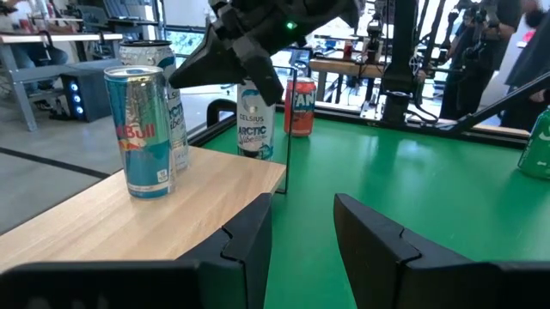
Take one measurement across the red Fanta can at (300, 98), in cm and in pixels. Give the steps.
Physical size: about 13.3 cm
Edge pixels: (298, 136), (302, 77)
Apparent size = sqrt((302 - 298)^2 + (136 - 77)^2) = 59 px
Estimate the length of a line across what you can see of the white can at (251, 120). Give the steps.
Physical size: about 5.5 cm
Edge pixels: (237, 120), (273, 120)
Apparent size = 273 - 237 = 36 px
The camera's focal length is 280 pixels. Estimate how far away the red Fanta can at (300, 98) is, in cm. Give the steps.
Depth = focal length * physical size / apparent size = 280 * 13.3 / 59 = 63.1 cm
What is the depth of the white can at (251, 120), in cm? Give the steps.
Depth = focal length * physical size / apparent size = 280 * 5.5 / 36 = 42.8 cm
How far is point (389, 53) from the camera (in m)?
0.627
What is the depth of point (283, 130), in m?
0.682
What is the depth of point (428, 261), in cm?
5.7
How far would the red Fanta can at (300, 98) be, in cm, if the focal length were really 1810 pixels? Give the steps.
Depth = focal length * physical size / apparent size = 1810 * 13.3 / 59 = 408.0 cm
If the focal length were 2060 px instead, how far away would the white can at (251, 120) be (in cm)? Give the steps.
Depth = focal length * physical size / apparent size = 2060 * 5.5 / 36 = 314.7 cm
